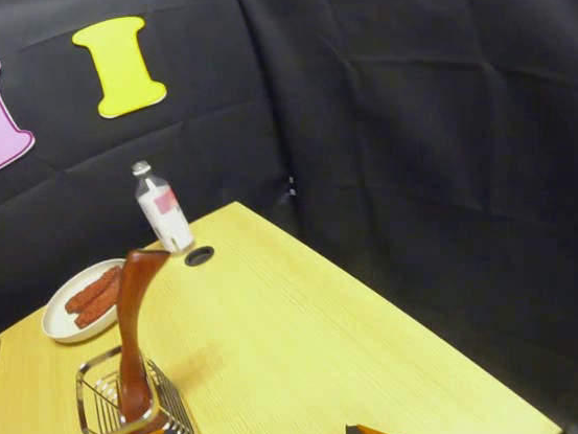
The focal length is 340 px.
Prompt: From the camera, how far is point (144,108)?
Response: 70.5 centimeters.

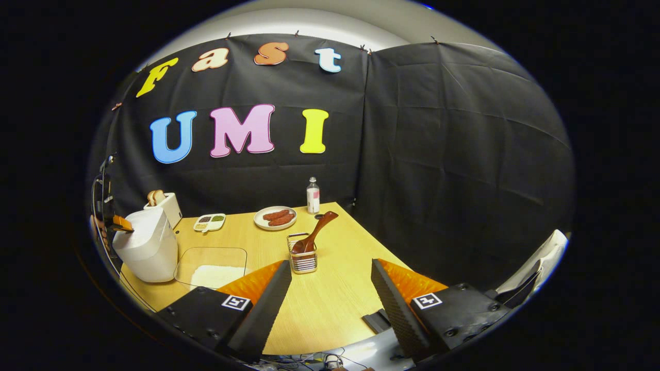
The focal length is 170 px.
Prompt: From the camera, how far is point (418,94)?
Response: 69.3 centimeters.

